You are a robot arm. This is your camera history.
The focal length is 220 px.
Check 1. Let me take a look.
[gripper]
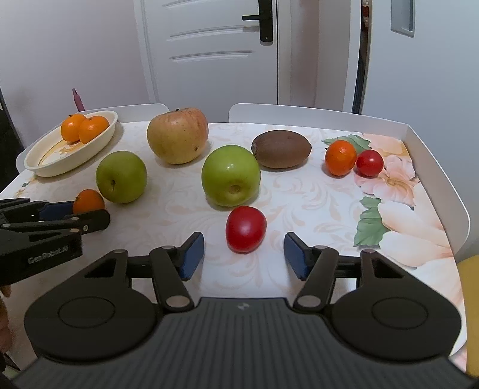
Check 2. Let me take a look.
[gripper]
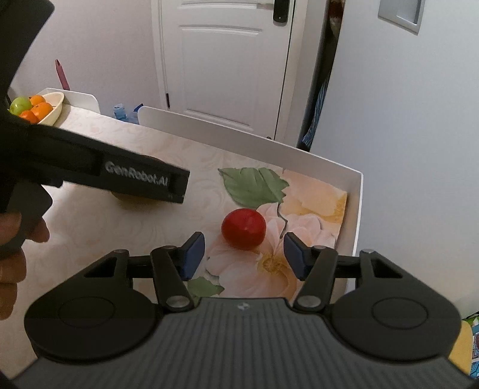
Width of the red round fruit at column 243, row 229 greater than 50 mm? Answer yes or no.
No

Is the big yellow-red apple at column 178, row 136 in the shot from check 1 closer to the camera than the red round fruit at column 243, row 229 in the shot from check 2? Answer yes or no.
No

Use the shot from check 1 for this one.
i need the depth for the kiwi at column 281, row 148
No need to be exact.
227 mm

